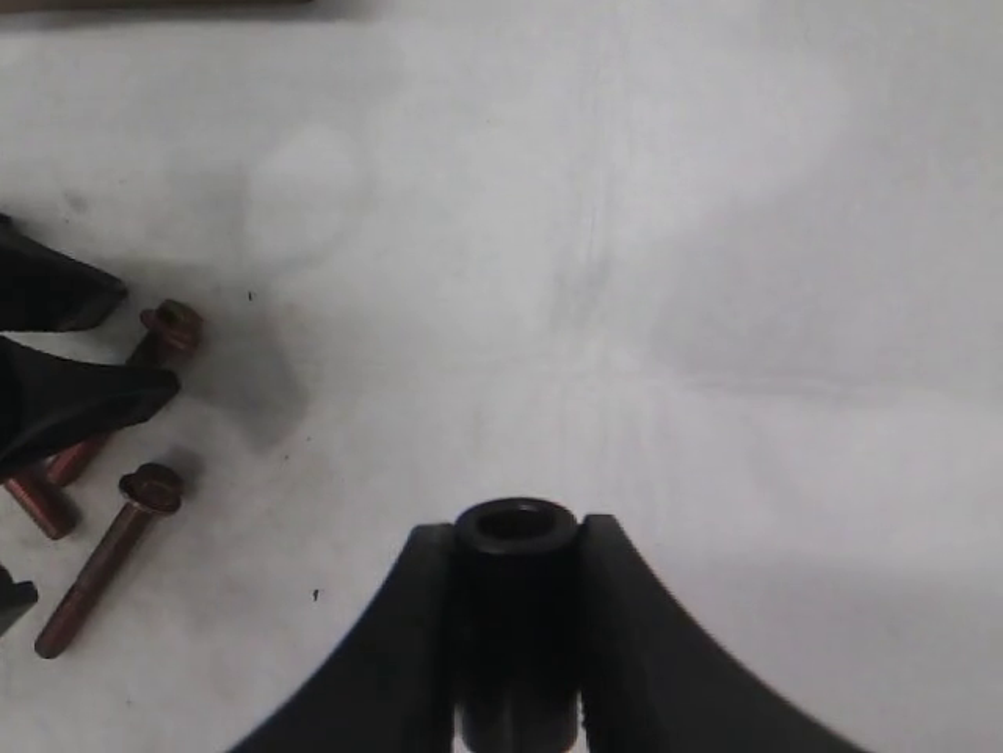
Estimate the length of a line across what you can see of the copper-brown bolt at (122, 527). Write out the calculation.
Actual size ~ 6.6 cm
Edge pixels: (43, 627), (169, 469)
Size in the image = sqrt((169 - 43)**2 + (627 - 469)**2) = 202 px
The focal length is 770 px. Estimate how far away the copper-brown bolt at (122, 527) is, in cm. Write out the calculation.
Distance from the camera = focal length * actual size / size in the image = 770 * 6.6 / 202 = 25.2 cm
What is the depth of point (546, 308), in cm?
24.5
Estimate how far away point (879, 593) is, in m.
0.230
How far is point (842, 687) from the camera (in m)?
0.230
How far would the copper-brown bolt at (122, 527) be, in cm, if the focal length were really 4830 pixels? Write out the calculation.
Distance from the camera = focal length * actual size / size in the image = 4830 * 6.6 / 202 = 157.8 cm
